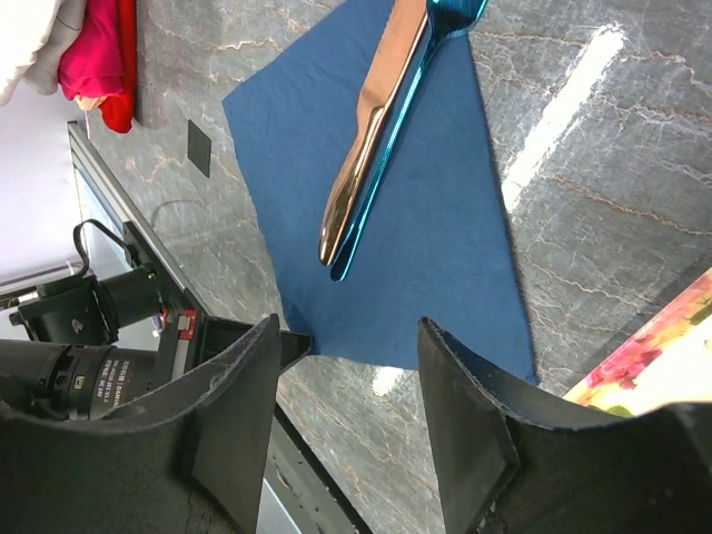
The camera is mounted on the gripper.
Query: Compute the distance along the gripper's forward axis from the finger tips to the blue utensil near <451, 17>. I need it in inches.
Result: 4.4 inches.
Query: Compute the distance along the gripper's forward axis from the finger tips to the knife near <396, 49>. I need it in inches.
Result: 4.9 inches.
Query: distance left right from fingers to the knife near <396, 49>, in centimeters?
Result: From here, 2.2 centimeters to the right.
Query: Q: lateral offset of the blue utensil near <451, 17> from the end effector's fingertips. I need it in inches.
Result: It comes to 1.7 inches to the right.
